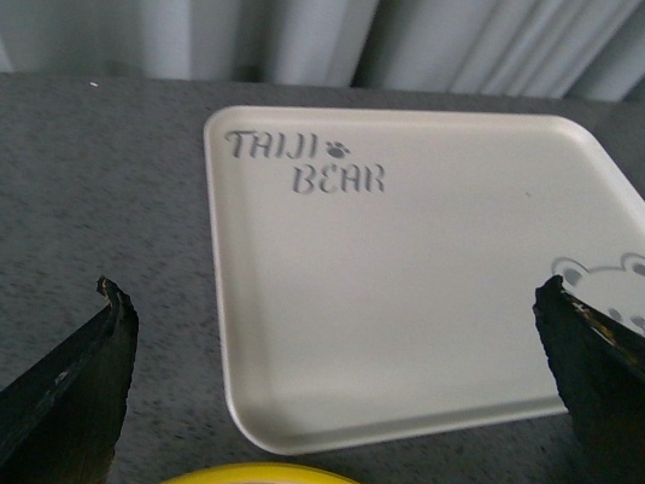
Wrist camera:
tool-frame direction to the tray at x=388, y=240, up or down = Down.
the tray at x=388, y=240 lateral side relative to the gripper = Right.
